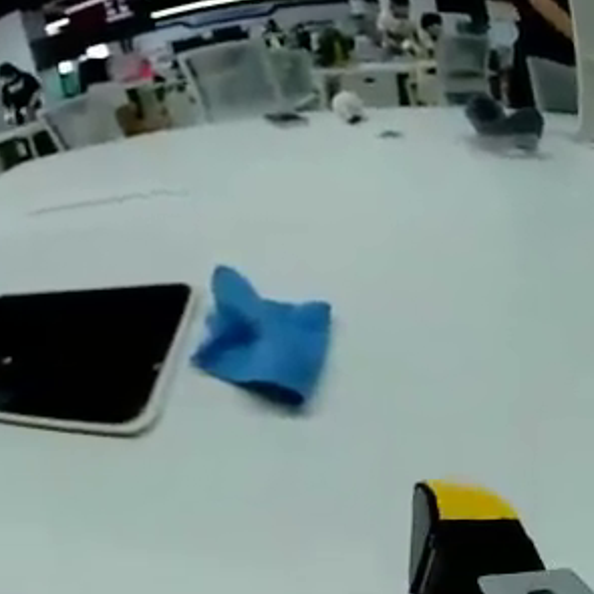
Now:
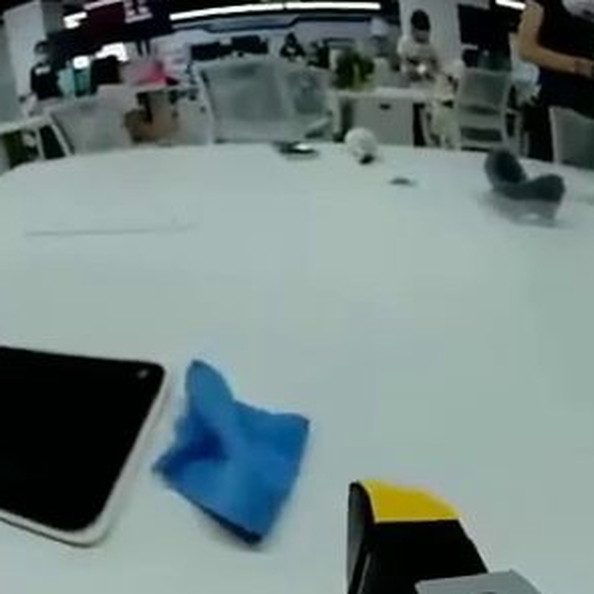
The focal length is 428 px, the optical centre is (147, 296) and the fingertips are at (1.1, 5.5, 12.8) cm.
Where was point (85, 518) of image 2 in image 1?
[131, 411]
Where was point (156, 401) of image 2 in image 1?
[186, 311]
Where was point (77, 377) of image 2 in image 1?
[107, 305]
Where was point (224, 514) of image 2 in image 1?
[265, 380]
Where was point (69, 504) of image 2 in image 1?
[114, 402]
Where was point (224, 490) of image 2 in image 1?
[262, 362]
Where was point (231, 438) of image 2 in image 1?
[262, 320]
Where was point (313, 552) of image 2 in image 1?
[356, 417]
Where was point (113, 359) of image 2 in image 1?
[140, 286]
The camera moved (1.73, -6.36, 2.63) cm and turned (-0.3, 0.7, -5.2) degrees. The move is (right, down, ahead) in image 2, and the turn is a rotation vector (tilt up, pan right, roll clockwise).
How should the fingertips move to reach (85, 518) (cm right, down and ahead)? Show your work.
Match in image 1: (131, 411)
Lens distortion: too large to triangulate
Estimated depth ≈ 22.2 cm
Right of the camera ≈ -3.6 cm
Down from the camera ≈ 12.9 cm
From the fingertips = (right, down, depth) - fingertips = (-3.6, 12.9, 22.2) - (1.1, 5.5, 12.8) = (-4.7, 7.4, 9.4) cm
Between the fingers? no
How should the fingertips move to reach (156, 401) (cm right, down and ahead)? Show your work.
Match in image 1: (186, 311)
Lens distortion: small
Corrected for the turn = (186, 311) rotated by (0.3, -0.7, 5.2) degrees = (179, 312)
Parallax in y = 312 - 401 = -89 px
Pixels from centre = 312 - 296 = 16 px
Depth = (focal length × move down - pixels from centre × move ahead) / parallax = (428 × (-6.36) - 16 × 2.63) / (-89) = (-2722.08 - 42.08) / (-89) = -2764.16 / (-89) = 31.1 cm
Right of the camera ≈ 0.6 cm
Down from the camera ≈ 7.8 cm
From the fingertips = (right, down, depth) - fingertips = (0.6, 7.8, 31.1) - (1.1, 5.5, 12.8) = (-0.5, 2.3, 18.3) cm
Between the fingers? no
